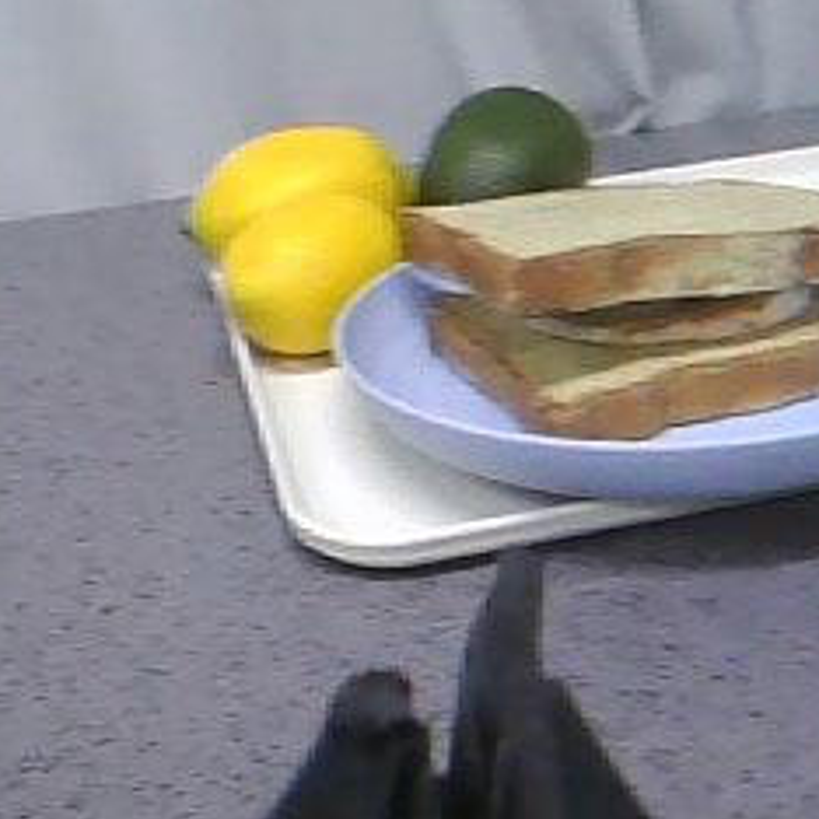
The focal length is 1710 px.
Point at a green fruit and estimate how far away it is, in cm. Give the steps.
Pixel: (512, 138)
Opposite edges: (429, 151), (586, 131)
Size in the image = sqrt((586 - 429)^2 + (151 - 131)^2) = 158 px
Actual size: about 6.3 cm
Depth = focal length * actual size / size in the image = 1710 * 6.3 / 158 = 68.2 cm
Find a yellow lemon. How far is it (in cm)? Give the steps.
Pixel: (285, 162)
Opposite edges: (192, 208), (391, 153)
Size in the image = sqrt((391 - 192)^2 + (208 - 153)^2) = 206 px
Actual size: about 8.0 cm
Depth = focal length * actual size / size in the image = 1710 * 8.0 / 206 = 66.4 cm
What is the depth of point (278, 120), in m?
0.800
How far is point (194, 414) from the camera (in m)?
0.599
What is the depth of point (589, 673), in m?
0.449
